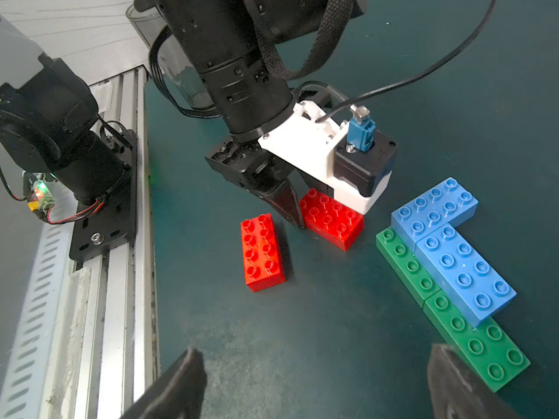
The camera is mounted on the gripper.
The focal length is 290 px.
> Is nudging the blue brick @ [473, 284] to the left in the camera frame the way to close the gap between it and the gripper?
yes
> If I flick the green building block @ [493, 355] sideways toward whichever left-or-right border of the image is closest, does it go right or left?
right
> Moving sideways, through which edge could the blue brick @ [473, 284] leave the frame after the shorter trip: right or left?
right
